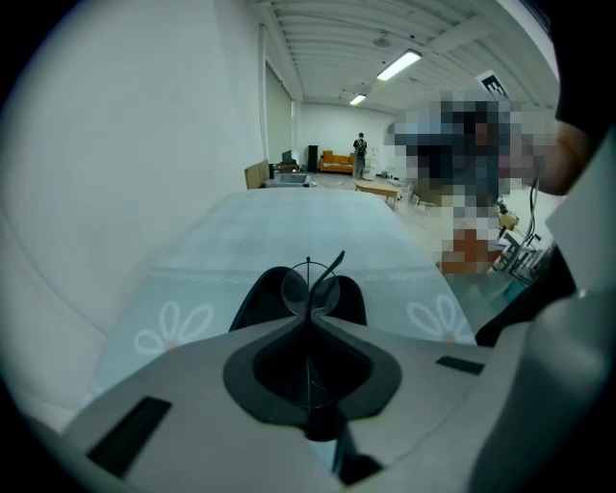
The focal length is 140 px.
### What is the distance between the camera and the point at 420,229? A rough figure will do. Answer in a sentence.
The point at 420,229 sits 233 cm from the camera.

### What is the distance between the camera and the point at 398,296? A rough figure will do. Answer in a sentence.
The point at 398,296 sits 19 cm from the camera.

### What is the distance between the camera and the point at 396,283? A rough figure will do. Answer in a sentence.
The point at 396,283 sits 21 cm from the camera.

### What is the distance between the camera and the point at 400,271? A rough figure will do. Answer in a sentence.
The point at 400,271 sits 23 cm from the camera.

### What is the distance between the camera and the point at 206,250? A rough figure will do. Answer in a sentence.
The point at 206,250 sits 27 cm from the camera.

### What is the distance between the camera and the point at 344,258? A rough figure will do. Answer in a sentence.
The point at 344,258 sits 26 cm from the camera.

